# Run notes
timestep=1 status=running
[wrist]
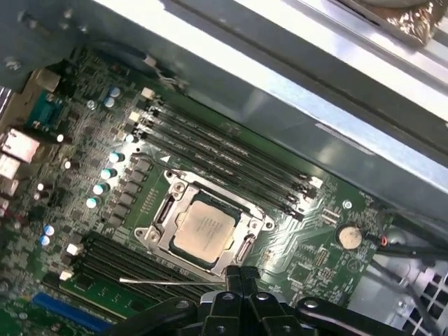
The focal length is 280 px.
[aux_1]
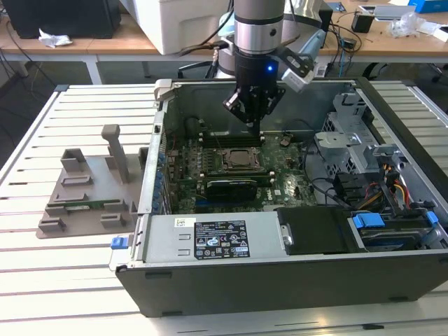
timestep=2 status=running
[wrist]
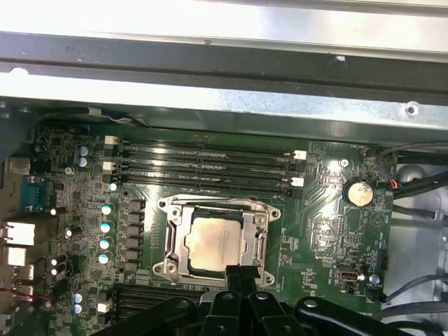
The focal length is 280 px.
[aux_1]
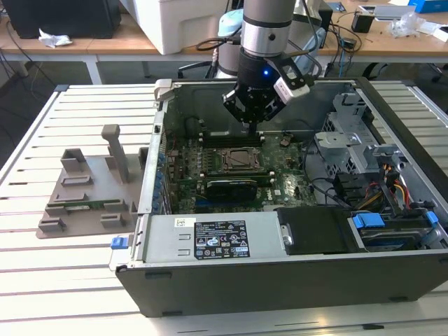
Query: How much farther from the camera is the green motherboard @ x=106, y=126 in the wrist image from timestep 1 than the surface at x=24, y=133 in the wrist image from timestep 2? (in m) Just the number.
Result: 0.04
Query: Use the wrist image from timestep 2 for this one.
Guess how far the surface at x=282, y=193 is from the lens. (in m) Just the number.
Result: 0.23
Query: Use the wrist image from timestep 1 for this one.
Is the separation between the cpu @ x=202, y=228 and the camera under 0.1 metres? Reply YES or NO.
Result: NO
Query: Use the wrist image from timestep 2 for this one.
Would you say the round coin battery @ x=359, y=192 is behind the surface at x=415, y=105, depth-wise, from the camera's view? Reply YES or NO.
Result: YES
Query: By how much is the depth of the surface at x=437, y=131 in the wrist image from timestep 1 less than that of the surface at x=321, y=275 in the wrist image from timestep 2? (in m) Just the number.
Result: 0.15
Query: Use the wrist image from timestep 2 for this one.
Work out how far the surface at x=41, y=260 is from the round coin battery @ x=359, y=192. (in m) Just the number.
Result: 0.27
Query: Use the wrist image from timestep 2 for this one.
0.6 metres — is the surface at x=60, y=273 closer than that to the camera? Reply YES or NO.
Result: YES
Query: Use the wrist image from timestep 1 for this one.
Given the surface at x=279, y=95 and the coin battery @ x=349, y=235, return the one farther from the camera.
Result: coin battery @ x=349, y=235
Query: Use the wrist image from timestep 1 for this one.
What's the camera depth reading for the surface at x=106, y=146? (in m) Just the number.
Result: 0.23
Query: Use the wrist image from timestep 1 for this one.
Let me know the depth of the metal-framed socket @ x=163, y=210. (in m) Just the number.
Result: 0.23
